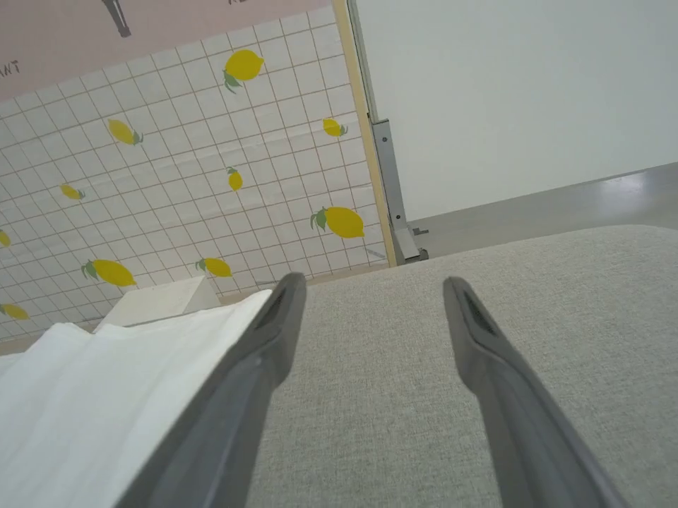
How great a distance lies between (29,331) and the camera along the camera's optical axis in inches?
39.60

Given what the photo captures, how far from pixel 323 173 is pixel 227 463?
2.358 ft

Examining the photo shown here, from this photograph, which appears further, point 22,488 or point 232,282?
point 232,282

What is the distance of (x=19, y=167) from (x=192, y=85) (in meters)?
0.437

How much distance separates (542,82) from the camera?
32.27 inches

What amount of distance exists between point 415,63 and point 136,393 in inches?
33.31

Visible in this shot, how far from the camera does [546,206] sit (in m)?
0.994

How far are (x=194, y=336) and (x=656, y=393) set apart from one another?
1.036 feet

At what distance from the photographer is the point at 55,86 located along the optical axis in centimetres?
67.3

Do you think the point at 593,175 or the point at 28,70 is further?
the point at 593,175

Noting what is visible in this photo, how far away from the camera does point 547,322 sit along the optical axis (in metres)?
0.215

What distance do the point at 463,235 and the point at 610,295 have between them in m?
0.801

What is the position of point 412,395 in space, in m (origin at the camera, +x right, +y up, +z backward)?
(0.042, -0.080, -0.193)

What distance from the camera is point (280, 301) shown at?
9.9 centimetres

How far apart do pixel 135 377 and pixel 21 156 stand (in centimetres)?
75.8

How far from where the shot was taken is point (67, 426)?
24.3cm

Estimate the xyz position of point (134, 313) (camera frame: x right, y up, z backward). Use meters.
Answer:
(-0.473, -0.139, -0.828)

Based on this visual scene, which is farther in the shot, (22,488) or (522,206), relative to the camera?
(522,206)

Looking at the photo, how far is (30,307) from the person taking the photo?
3.150ft

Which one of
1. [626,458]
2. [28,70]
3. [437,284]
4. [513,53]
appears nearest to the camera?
[626,458]

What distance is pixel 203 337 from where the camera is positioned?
299mm

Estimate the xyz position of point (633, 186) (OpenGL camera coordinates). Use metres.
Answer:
(0.887, 0.204, -0.969)

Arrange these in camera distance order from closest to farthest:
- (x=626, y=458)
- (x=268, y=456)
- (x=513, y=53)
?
(x=626, y=458) → (x=268, y=456) → (x=513, y=53)
